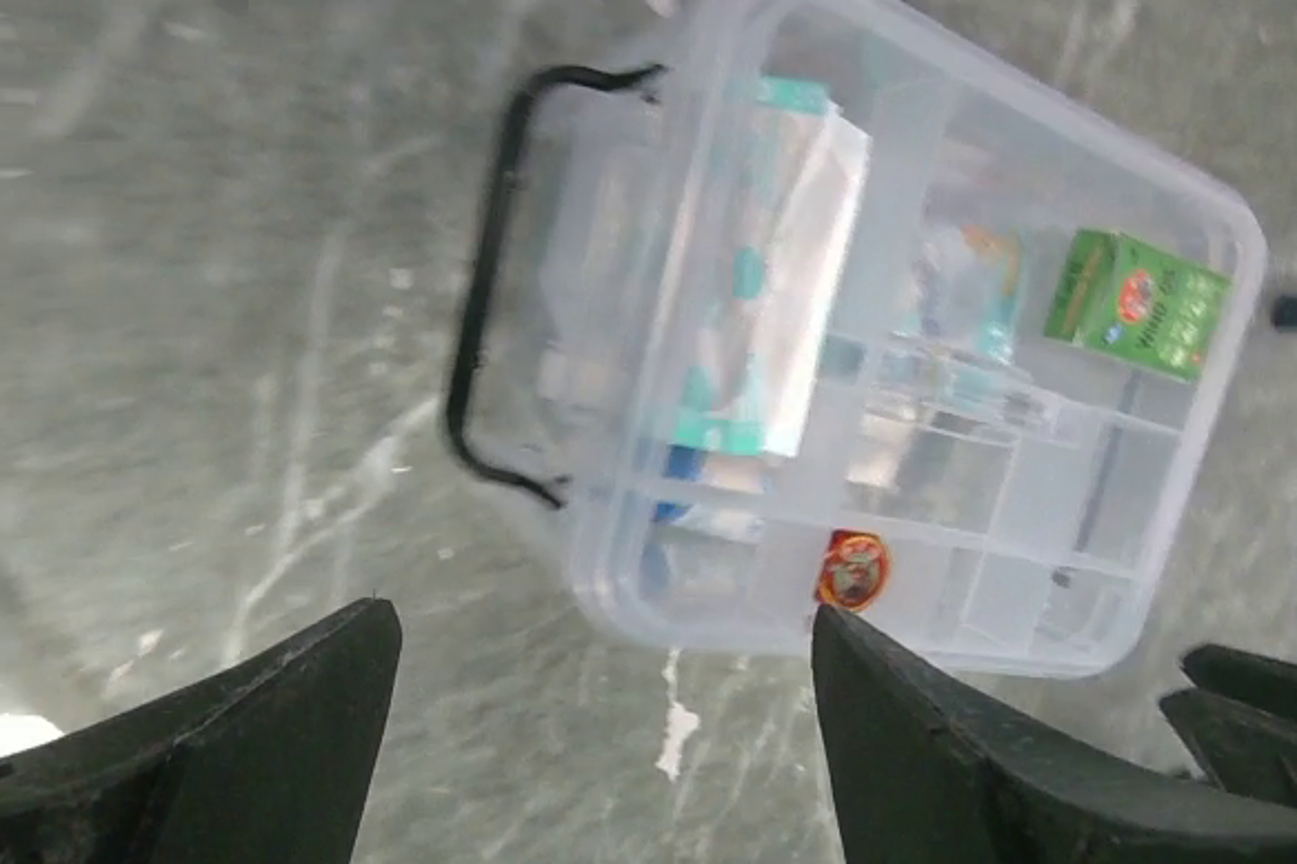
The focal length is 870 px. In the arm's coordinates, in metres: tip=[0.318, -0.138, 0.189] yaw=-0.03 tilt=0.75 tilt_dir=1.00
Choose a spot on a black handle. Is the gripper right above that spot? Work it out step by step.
Black handle: pixel (503, 185)
Spot straight below the gripper: (431, 456)
Error right in the image ≈ 0.029 m
Error up in the image ≈ 0.091 m
Image right, in the arm's axes = (cos(yaw), sin(yaw)) = (cos(-0.03), sin(-0.03)) = (1.000, -0.030)
Image up, in the arm's axes = (-sin(yaw), cos(yaw)) = (0.030, 1.000)
Move = error right × image right + error up × image up = 0.029 × (1.000, -0.030) + 0.091 × (0.030, 1.000) = (0.032, 0.090) m
Target = tip + move = (0.318, -0.138) + (0.032, 0.090) = (0.350, -0.048) m
Length of the move = √(0.032² + 0.090²) = 0.096 m
Lined up (within 0.02 m)? 0.096 ≥ 0.02, so no
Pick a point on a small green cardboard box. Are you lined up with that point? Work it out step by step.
Small green cardboard box: pixel (1135, 303)
Spot straight below the gripper: (431, 456)
Error right in the image ≈ 0.187 m
Error up in the image ≈ 0.053 m
Image right, in the arm's axes = (cos(yaw), sin(yaw)) = (cos(-0.03), sin(-0.03)) = (1.000, -0.030)
Image up, in the arm's axes = (-sin(yaw), cos(yaw)) = (0.030, 1.000)
Move = error right × image right + error up × image up = 0.187 × (1.000, -0.030) + 0.053 × (0.030, 1.000) = (0.189, 0.047) m
Target = tip + move = (0.318, -0.138) + (0.189, 0.047) = (0.507, -0.091) m
Length of the move = √(0.189² + 0.047²) = 0.195 m
Lined up (within 0.02 m)? 0.195 ≥ 0.02, so no
